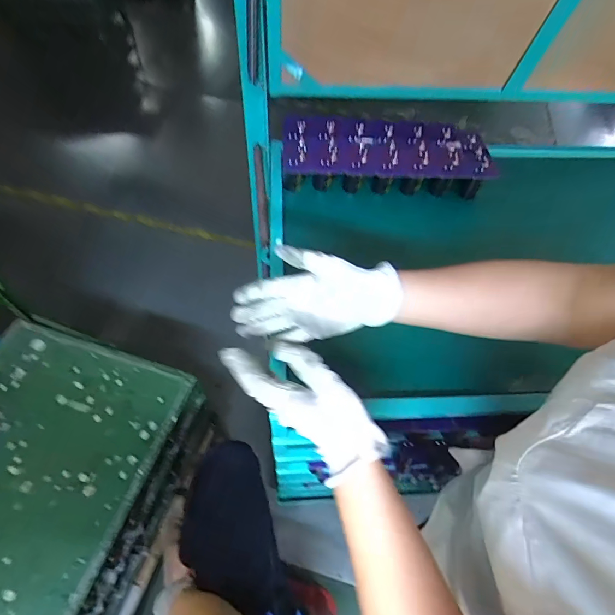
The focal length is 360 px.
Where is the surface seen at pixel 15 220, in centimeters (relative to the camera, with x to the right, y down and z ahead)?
(-135.7, -40.2, 167.7)

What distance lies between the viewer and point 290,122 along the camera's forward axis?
2.193 ft

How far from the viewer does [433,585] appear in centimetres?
29.6

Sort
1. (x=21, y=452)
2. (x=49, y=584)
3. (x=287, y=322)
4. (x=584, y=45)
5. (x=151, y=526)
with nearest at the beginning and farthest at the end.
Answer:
(x=287, y=322) → (x=584, y=45) → (x=49, y=584) → (x=21, y=452) → (x=151, y=526)

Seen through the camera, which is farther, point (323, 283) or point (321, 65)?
point (321, 65)

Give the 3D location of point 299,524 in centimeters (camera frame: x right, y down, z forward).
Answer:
(-2.8, 71.0, 119.1)

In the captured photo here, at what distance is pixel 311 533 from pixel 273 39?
131.1cm

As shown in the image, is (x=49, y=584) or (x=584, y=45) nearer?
(x=584, y=45)

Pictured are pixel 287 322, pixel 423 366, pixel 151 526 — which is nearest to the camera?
pixel 287 322

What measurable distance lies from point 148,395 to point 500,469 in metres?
0.872

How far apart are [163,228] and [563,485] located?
1873mm

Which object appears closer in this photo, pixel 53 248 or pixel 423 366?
pixel 423 366

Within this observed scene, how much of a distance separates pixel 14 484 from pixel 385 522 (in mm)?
895

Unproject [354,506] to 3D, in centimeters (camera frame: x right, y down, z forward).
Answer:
(4.2, 17.9, 32.7)

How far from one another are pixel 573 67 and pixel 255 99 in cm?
55.0

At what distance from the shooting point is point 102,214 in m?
1.843

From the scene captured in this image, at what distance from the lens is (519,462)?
258mm

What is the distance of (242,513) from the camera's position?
76.9 centimetres

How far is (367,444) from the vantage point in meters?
0.322

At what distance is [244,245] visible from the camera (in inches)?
72.58

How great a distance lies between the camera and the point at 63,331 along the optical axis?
1.020 meters

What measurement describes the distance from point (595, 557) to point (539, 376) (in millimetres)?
337

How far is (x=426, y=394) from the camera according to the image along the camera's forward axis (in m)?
0.459
